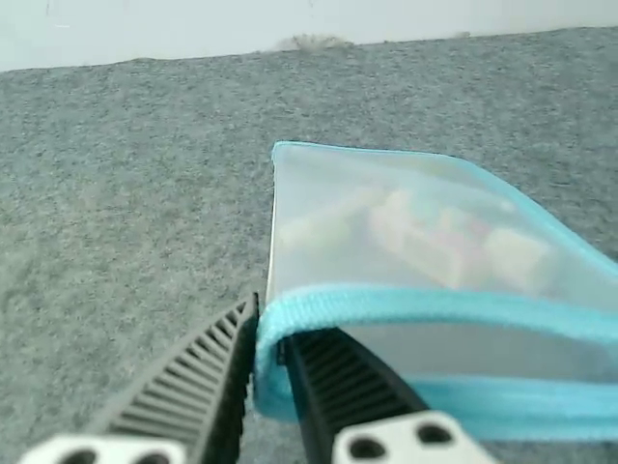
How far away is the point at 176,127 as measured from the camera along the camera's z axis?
31.9cm

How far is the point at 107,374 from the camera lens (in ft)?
0.673

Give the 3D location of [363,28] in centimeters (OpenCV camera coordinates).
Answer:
(5.0, -17.7, 38.1)

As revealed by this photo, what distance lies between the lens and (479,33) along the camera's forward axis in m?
0.399

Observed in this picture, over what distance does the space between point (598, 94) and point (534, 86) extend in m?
0.047

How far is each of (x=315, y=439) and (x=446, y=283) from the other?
13.3cm

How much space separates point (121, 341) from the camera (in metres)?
0.216

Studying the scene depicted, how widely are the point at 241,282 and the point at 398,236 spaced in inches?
3.42

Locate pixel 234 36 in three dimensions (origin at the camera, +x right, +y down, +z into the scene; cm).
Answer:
(-6.1, -16.5, 36.9)

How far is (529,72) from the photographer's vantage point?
1.171ft

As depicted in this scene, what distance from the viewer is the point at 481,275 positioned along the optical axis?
0.665 ft

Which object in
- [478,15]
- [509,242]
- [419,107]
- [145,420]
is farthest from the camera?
[478,15]

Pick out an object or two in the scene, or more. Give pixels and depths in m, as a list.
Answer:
- stationery (435, 233): 0.215 m

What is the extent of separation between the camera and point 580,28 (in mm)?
402

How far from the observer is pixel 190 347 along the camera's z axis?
0.102 m

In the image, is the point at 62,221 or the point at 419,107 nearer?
the point at 62,221

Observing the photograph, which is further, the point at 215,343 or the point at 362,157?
the point at 362,157

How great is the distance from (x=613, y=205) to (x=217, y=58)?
0.315 m
